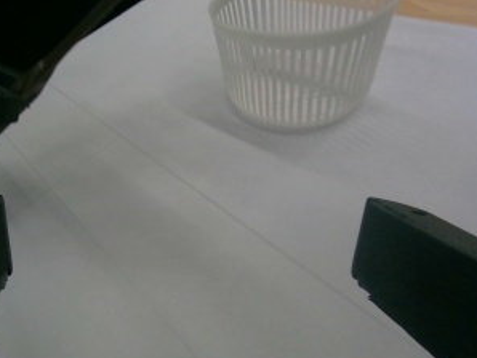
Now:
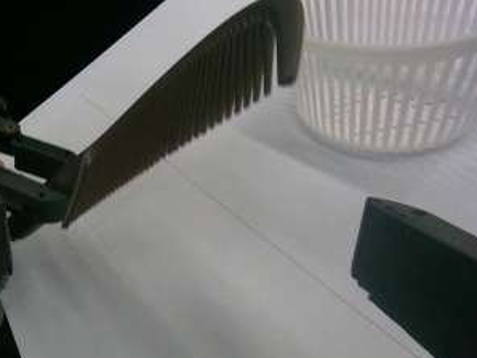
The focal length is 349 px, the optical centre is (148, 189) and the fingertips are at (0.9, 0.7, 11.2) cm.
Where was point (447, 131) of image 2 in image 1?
[334, 110]
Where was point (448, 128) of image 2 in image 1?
[335, 108]
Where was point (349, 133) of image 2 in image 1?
[265, 110]
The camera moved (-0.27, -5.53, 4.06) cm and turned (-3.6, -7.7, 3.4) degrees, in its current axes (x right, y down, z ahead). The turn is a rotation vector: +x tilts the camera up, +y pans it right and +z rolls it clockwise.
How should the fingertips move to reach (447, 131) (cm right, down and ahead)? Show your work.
Same point in image 1: (334, 110)
Lens distortion: small
With the camera's turn undone = (334, 110) rotated by (3.6, 7.7, -3.4) degrees = (397, 65)
Disparity in y = 65 − 131 = -66 px
Pixels from centre = 65 − 189 = -124 px
Depth = (focal length × move down − pixels from centre × move ahead) / disparity = (349 × (-5.53) − (-124) × 4.06) / (-66) = (-1929.97 − (-503.44)) / (-66) = -1426.53 / (-66) = 21.6 cm
Right of the camera ≈ 18.7 cm
Down from the camera ≈ -3.6 cm
Offset = (right, down, depth) − fingertips = (18.7, -3.6, 21.6) − (0.9, 0.7, 11.2) = (17.8, -4.3, 10.4) cm
Would the fingertips close on that exact spot? no
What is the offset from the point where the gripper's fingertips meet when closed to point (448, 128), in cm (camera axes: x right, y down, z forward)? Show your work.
Same point in image 1: (335, 108)
Lens distortion: small
With the camera's turn undone = (335, 108) rotated by (3.6, 7.7, -3.4) degrees = (398, 63)
Disparity in y = 63 − 128 = -65 px
Pixels from centre = 63 − 189 = -126 px
Depth = (focal length × move down − pixels from centre × move ahead) / disparity = (349 × (-5.53) − (-126) × 4.06) / (-65) = (-1929.97 − (-511.56)) / (-65) = -1418.41 / (-65) = 21.8 cm
Right of the camera ≈ 19.0 cm
Down from the camera ≈ -3.9 cm
Offset = (right, down, depth) − fingertips = (19.0, -3.9, 21.8) − (0.9, 0.7, 11.2) = (18.1, -4.6, 10.6) cm
Would the fingertips close on that exact spot? no
